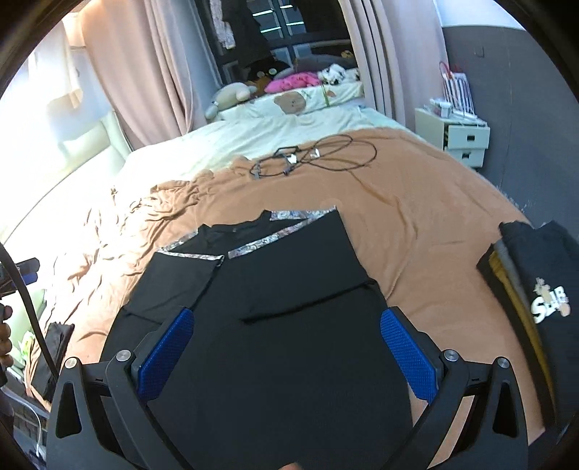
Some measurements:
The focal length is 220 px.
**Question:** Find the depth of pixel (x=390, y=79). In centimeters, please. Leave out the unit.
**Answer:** 115.9

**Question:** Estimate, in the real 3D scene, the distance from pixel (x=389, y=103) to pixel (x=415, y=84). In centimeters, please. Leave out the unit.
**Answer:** 28.5

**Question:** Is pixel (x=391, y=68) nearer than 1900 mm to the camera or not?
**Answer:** yes

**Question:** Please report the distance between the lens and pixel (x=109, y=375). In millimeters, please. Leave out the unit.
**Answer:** 53

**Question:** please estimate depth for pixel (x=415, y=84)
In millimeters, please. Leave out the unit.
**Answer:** 1139

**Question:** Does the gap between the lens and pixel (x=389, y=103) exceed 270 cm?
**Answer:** no

